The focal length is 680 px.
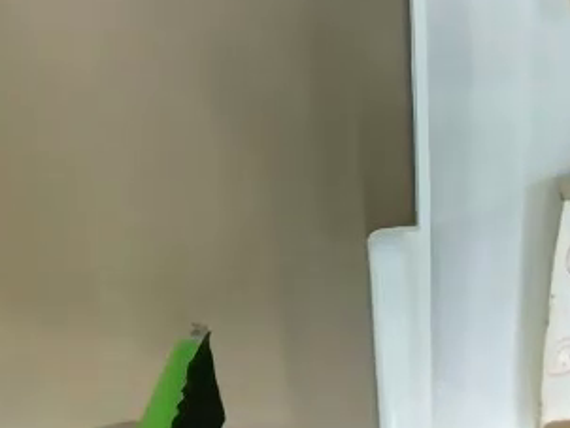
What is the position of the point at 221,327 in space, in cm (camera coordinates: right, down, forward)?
(-2.4, 4.2, 25.0)

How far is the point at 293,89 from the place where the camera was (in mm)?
210

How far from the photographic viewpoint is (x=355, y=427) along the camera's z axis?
0.885 feet

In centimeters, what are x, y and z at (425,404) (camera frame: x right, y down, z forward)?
(4.8, 6.8, 23.1)

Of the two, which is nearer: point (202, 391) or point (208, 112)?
point (202, 391)

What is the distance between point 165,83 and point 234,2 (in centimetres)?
3.4

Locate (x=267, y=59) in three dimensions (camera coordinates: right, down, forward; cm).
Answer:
(-0.6, -4.7, 20.6)

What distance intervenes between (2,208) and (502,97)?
0.175 m

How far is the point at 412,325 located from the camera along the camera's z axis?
21.5 centimetres

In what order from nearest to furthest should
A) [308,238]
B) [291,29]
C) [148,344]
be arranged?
[291,29], [308,238], [148,344]

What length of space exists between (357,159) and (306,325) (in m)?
0.067

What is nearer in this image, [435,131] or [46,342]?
[435,131]

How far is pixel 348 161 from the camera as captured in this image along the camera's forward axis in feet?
0.720

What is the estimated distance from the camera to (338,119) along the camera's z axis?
0.214 metres

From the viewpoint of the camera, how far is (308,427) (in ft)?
0.889

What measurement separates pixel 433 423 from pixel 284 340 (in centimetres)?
6.6

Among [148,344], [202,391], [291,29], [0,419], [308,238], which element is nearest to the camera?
[202,391]

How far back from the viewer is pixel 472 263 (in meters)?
0.224

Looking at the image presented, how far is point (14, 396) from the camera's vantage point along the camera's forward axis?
0.273 meters

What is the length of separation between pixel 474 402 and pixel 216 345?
0.331ft

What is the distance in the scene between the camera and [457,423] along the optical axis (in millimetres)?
254

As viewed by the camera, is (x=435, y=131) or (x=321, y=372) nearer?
(x=435, y=131)
